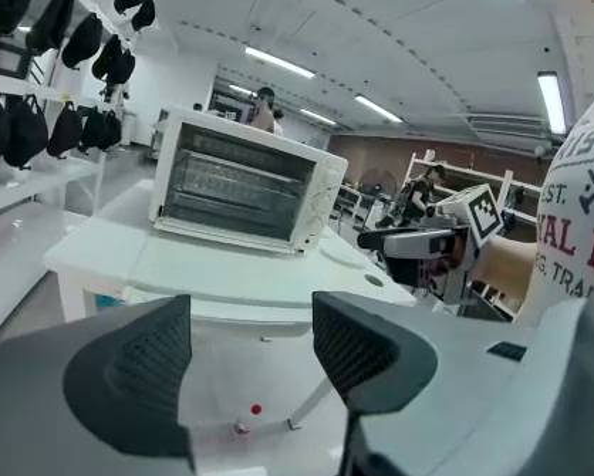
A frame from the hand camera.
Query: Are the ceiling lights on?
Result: Yes, they're lit.
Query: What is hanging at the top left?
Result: Several black bags are hanging there.
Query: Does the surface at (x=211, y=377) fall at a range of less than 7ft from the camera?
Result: yes
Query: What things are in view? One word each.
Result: Oven, table, bags, shelves, lights, people, gripper
